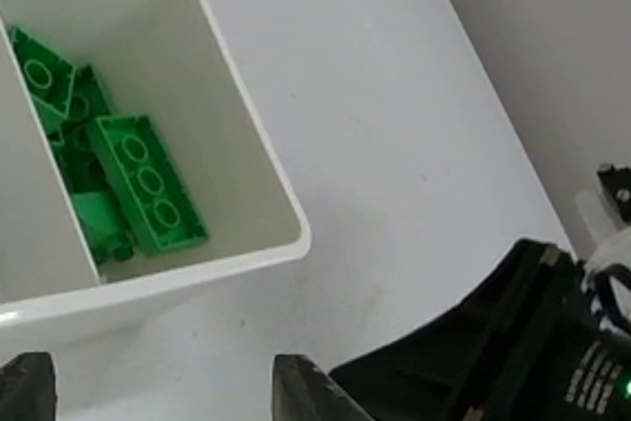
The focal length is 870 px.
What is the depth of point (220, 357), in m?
0.421
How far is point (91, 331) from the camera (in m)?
0.353
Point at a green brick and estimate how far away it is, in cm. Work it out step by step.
Position in the image: (142, 176)
Edges: (114, 116), (177, 249)
Size in pixels = √((177 - 114)² + (249 - 116)²) = 147 px
True size ≈ 6.4 cm
Depth = focal length · true size / size in pixels = 870 · 6.4 / 147 = 37.9 cm
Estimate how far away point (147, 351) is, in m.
0.394
